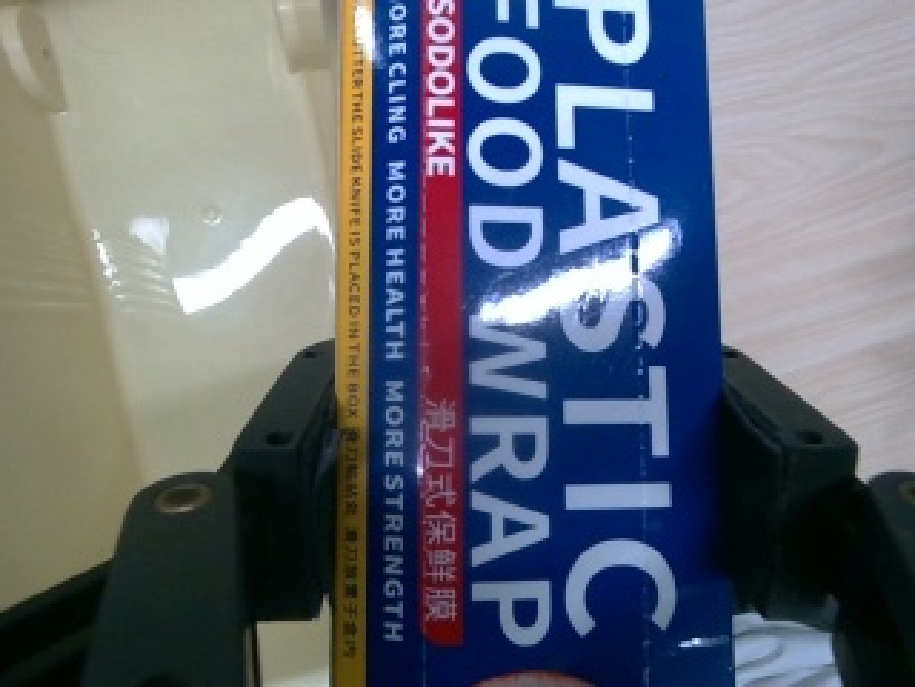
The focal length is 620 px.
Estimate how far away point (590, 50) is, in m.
0.09
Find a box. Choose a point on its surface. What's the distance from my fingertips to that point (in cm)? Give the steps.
Where the fingertips would meet: pixel (505, 385), depth ≈ 11.4 cm
Box: pixel (530, 576), depth ≈ 8.1 cm
Ahead = object depth − fingertip depth = 8.1 − 11.4 = -3.3 cm
Right of the fingertips ≈ 0.1 cm
Down from the fingertips ≈ 2.3 cm
Total distance = √(ahead² + right² + down²) = √((-3.3)² + 0.1² + 2.3²) = 4.0 cm
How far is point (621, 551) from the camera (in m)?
0.08
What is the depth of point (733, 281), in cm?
40.6
